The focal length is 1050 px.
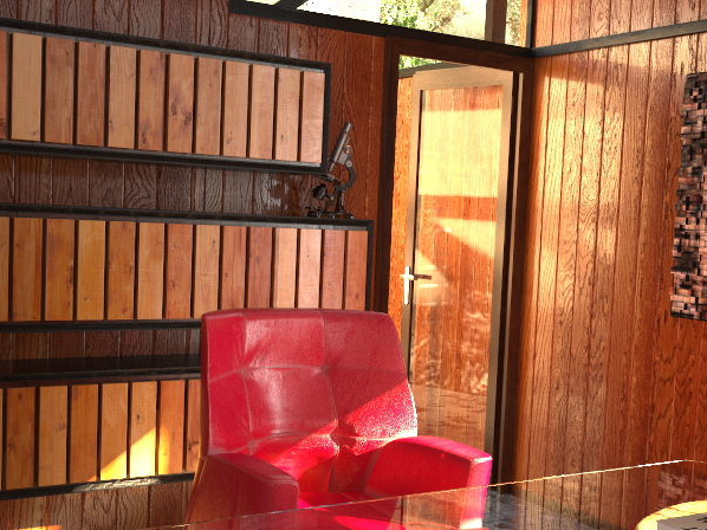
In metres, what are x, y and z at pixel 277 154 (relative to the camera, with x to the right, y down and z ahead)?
(-0.26, -0.38, 3.63)

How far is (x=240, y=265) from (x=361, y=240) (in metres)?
0.47

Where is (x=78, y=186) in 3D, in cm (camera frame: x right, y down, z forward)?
(-92, -26, 364)

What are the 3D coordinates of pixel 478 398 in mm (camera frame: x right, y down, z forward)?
(567, 605, 4725)

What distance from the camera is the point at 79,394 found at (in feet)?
11.0

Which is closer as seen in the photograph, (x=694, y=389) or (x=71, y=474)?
(x=71, y=474)

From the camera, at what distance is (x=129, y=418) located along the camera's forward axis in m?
3.47

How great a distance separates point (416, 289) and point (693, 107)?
71.3 inches

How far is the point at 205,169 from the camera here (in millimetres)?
3845

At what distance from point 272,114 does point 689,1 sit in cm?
156

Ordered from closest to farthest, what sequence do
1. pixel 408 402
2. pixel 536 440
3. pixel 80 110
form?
1. pixel 408 402
2. pixel 80 110
3. pixel 536 440

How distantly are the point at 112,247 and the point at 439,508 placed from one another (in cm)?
166

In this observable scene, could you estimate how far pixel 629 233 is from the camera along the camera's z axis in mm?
3987

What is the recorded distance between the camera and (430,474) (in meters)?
2.60

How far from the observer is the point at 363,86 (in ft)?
13.6

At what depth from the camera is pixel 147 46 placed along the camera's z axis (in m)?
3.42

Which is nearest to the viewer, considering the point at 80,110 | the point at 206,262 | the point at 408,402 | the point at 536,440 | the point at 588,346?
the point at 408,402

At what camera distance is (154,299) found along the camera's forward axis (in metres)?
3.46

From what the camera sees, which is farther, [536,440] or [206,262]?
[536,440]

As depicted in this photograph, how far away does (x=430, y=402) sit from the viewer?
196 inches

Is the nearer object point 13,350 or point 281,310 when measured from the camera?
point 281,310

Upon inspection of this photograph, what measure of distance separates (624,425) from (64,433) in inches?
80.9

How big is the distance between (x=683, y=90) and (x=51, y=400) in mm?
2417
